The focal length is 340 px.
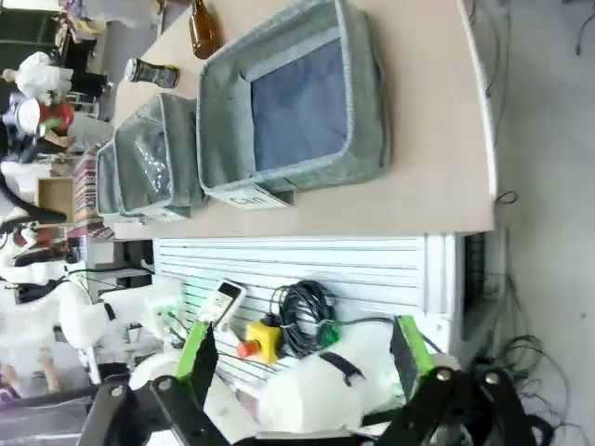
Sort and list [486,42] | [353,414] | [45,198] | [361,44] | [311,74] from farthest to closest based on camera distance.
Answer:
[45,198]
[486,42]
[311,74]
[353,414]
[361,44]

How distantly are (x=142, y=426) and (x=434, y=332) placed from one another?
1.559 ft

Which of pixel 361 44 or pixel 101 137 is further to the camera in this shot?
pixel 101 137

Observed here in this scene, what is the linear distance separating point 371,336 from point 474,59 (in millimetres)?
411

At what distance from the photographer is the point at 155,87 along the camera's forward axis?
2.709 ft

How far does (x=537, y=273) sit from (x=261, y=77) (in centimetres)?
102.4

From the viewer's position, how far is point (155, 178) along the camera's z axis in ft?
2.627

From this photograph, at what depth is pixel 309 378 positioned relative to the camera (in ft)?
1.222

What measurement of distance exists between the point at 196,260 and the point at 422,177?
2.507 feet

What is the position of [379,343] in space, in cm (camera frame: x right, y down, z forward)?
(12.4, 17.2, 47.5)

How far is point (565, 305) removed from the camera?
0.836 metres

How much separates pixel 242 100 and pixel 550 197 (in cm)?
97.6

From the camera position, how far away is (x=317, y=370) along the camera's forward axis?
0.392m

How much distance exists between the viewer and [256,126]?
533mm

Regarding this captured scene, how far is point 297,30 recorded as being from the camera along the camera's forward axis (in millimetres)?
415

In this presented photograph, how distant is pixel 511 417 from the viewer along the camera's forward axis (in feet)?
0.231

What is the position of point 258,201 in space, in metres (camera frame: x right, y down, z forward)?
(-0.058, -0.042, 0.503)

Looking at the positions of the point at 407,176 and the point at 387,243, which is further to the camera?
the point at 387,243

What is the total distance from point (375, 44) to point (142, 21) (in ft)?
7.721

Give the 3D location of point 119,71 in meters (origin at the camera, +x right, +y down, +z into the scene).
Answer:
(-2.344, -2.081, 3.651)

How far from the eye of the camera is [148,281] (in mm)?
2511

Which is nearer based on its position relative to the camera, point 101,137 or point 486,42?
point 486,42

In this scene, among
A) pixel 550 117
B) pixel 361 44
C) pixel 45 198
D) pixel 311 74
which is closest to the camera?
pixel 361 44
